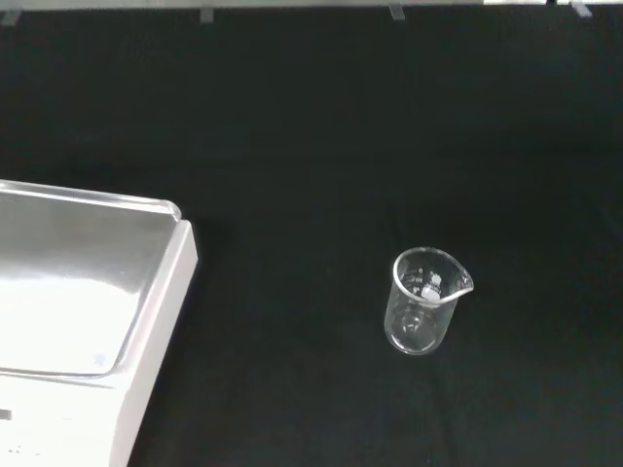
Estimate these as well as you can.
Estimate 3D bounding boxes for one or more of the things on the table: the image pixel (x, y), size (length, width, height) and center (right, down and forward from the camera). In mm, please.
1. clear glass beaker: [428, 283], [56, 51, 78], [88, 56, 467] mm

